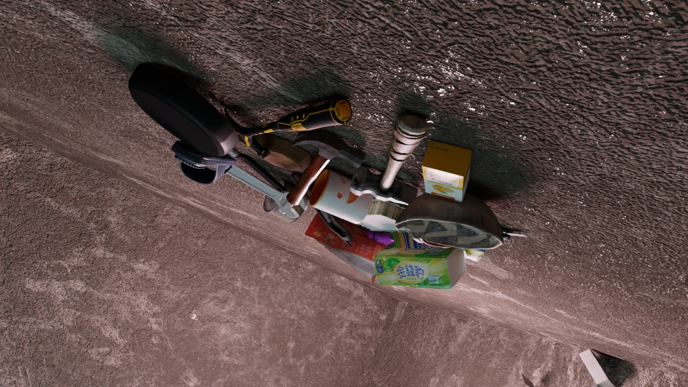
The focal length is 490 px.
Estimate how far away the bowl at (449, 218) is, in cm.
83.8
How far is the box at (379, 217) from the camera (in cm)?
111.3
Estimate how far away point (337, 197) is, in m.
0.958
